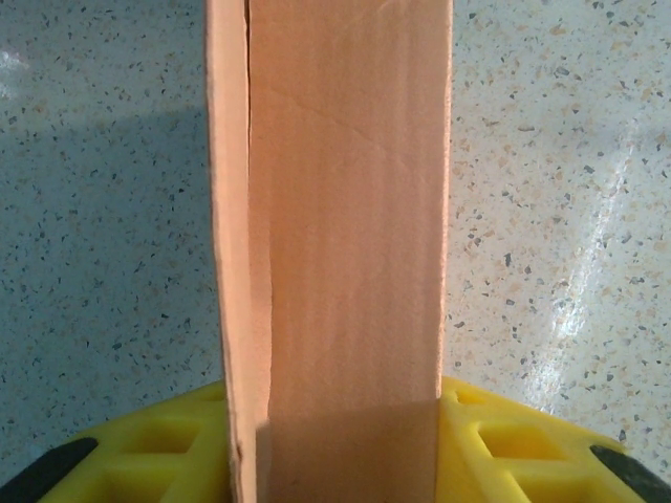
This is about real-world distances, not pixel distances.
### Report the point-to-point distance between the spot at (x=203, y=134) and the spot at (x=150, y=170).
3.1 centimetres.

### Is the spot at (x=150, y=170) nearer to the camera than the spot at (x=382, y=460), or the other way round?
The spot at (x=382, y=460).

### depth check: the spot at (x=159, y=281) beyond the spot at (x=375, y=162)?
Yes.

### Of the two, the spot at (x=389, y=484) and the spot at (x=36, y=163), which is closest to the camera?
The spot at (x=389, y=484).

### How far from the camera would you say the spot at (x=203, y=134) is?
18.7 centimetres.

